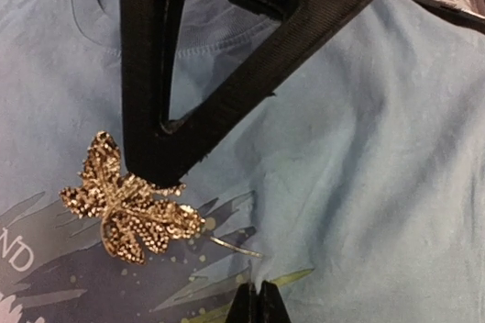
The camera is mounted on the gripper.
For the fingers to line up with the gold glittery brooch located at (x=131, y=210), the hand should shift 3.8 centimeters to the left.
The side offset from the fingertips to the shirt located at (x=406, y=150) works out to 6.2 centimeters to the right.
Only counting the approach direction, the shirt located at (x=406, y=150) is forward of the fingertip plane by 4.4 centimeters.
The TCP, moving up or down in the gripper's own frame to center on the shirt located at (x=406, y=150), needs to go 3.0 centimeters up.
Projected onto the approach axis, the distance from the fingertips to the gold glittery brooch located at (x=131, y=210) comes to 0.8 centimeters.
